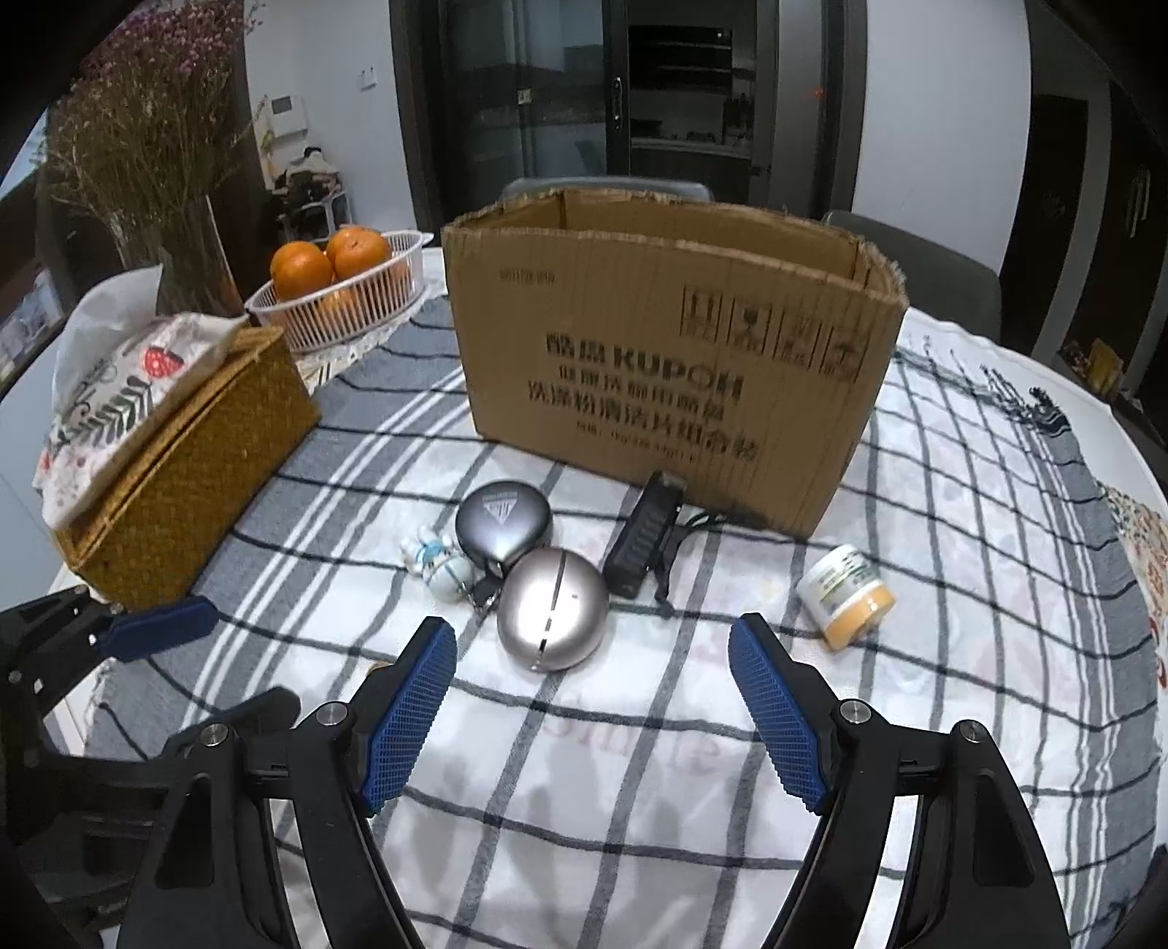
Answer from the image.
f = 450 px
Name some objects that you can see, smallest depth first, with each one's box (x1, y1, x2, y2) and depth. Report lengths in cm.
1. cardboard box: [443, 190, 907, 537], 18.0 cm
2. silver computer mouse: [497, 548, 609, 672], 19.6 cm
3. black plastic device: [602, 471, 685, 599], 21.7 cm
4. small blue white figurine: [401, 526, 474, 603], 21.8 cm
5. dark gray round case: [455, 480, 552, 578], 23.0 cm
6. orange fruit: [273, 245, 334, 301], 36.8 cm
7. orange fruit: [333, 228, 391, 280], 39.1 cm
8. orange fruit: [318, 288, 358, 320], 41.2 cm
9. white plastic basket: [245, 230, 432, 354], 42.1 cm
10. orange fruit: [388, 259, 412, 301], 45.1 cm
11. gray chair: [501, 176, 712, 202], 60.5 cm

